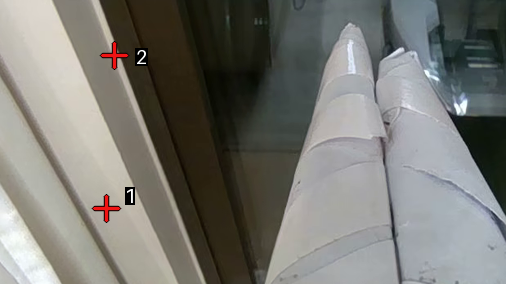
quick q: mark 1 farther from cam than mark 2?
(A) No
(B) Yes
B
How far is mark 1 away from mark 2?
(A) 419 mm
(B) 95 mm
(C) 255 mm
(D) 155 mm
C
